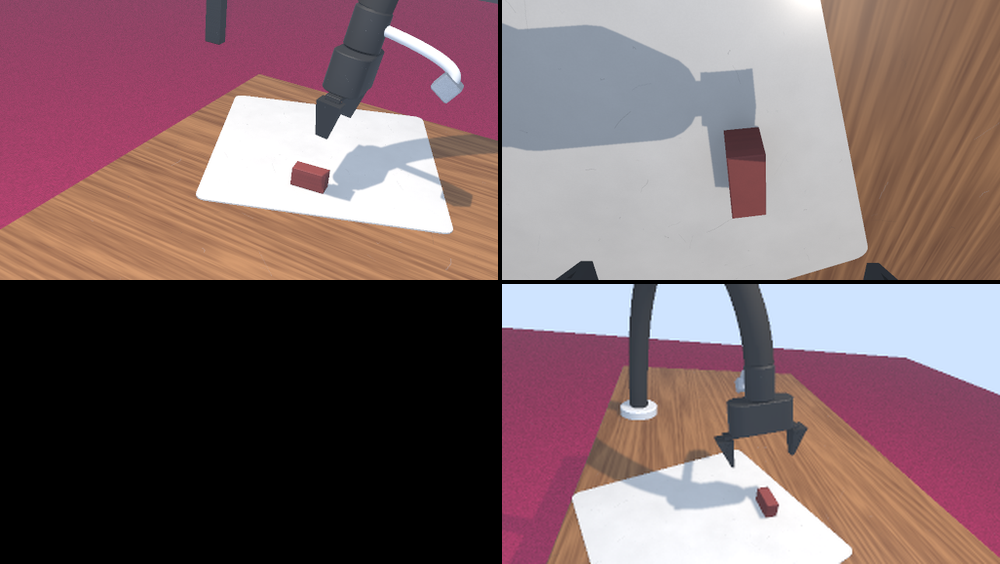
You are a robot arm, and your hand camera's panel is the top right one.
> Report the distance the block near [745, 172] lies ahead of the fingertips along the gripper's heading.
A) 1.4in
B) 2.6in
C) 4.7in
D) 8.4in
B) 2.6in
